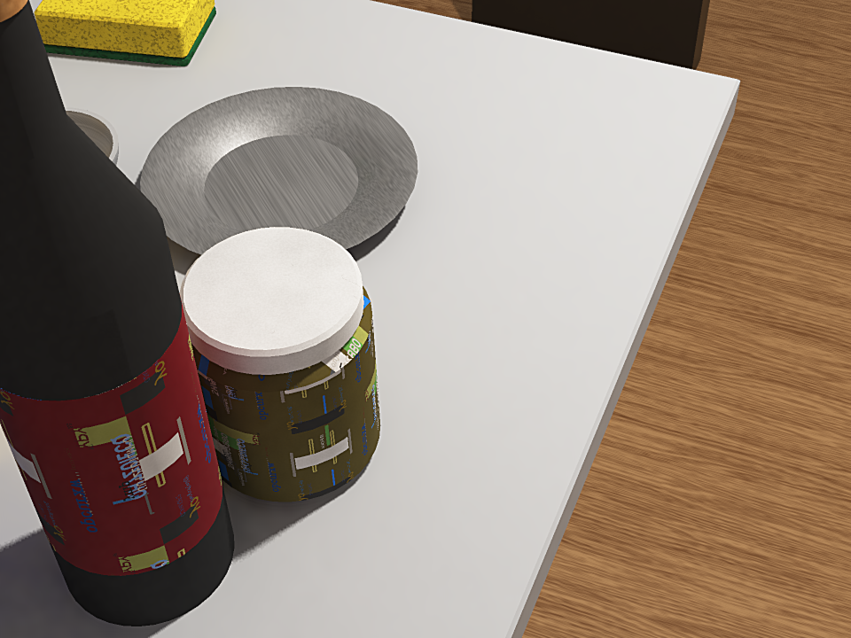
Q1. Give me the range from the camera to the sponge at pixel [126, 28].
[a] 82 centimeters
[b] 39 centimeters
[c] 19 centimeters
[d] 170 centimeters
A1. a

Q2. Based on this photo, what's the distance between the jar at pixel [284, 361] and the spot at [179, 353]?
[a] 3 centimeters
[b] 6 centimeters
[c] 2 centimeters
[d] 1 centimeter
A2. b

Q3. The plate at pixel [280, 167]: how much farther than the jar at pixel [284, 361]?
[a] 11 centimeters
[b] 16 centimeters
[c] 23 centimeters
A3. c

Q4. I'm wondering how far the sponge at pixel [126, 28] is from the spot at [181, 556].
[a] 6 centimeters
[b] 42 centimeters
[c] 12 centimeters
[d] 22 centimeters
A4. b

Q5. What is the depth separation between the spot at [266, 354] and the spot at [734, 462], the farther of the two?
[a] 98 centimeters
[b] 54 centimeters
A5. a

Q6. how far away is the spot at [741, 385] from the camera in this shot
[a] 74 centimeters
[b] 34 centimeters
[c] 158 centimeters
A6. c

